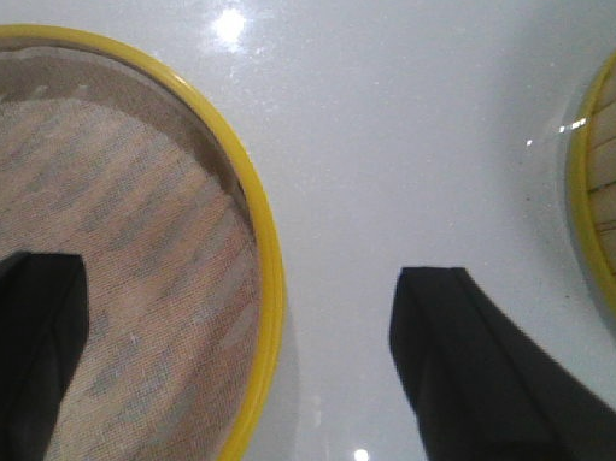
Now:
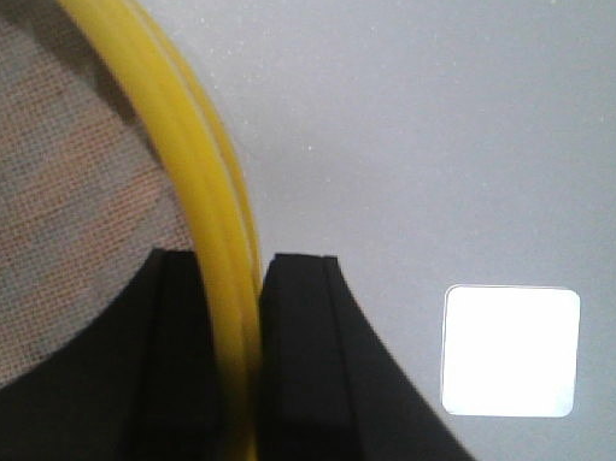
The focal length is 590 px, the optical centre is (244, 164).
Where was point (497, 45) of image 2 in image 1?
[403, 137]
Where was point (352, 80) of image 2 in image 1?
[328, 157]
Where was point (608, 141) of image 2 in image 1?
[470, 185]
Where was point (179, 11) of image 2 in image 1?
[237, 126]
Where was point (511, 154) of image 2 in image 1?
[418, 193]
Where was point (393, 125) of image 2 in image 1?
[352, 180]
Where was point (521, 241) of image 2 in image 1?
[429, 241]
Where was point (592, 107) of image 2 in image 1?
[458, 167]
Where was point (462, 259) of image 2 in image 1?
[397, 252]
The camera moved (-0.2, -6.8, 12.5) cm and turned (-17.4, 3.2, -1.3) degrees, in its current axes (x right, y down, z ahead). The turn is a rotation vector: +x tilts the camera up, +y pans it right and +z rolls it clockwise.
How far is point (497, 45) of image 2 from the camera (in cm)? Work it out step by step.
Same point in image 1: (403, 137)
Lens distortion: small
Without the rotation = (403, 137) rotated by (17.4, -3.2, 1.3) degrees = (379, -46)
Disparity in x = 379 - 497 = -118 px
Pixels from centre = 379 - 244 = 135 px
Depth = (focal length × move right - pixels from centre × move ahead) / disparity = (590 × (-0.2) - 135 × 12.5) / (-118) = (-118 - 1687.5) / (-118) = -1805.5 / (-118) = 15.3 cm
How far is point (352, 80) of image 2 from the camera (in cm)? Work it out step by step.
Same point in image 1: (328, 157)
Lens distortion: small
Without the rotation = (328, 157) rotated by (17.4, -3.2, 1.3) degrees = (300, -26)
Disparity in y = -26 - 80 = -106 px
Pixels from centre = -26 - 164 = -190 px
Depth = (focal length × move down - pixels from centre × move ahead) / disparity = (590 × (-6.8) - (-190) × 12.5) / (-106) = (-4012 - (-2375)) / (-106) = -1637 / (-106) = 15.4 cm
